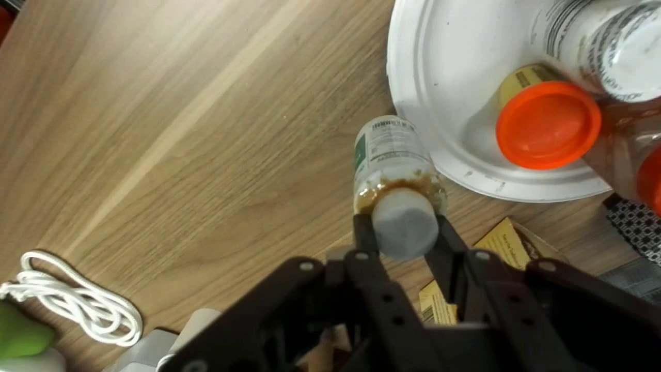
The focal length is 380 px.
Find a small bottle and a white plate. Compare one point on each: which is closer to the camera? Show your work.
Small bottle: pixel (398, 184), depth ≈ 16.6 cm
White plate: pixel (457, 50), depth ≈ 24.2 cm
Comparison: 16.6 < 24.2
Closer: small bottle
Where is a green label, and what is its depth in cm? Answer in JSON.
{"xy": [361, 146], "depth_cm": 21.2}
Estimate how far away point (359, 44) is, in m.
0.247
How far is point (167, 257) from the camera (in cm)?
36.8
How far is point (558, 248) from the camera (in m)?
0.319
